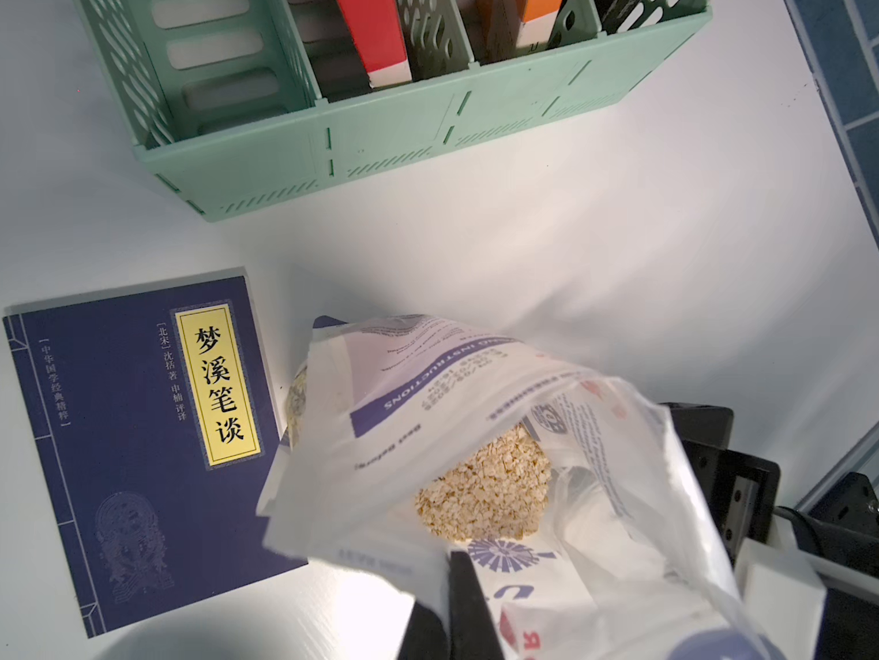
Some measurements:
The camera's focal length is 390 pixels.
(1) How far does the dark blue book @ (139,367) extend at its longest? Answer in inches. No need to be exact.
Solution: 7 inches
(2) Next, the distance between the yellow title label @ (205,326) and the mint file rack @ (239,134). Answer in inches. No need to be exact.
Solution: 5 inches
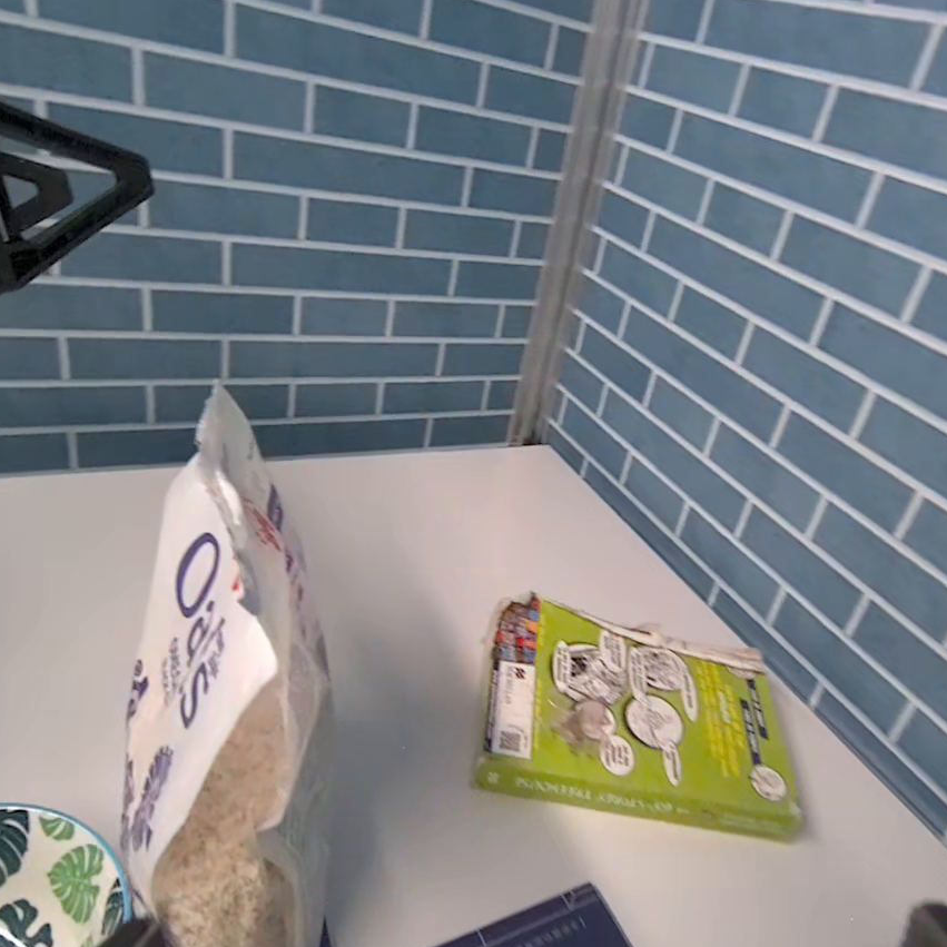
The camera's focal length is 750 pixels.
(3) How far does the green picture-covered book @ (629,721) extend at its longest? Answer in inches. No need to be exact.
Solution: 8 inches
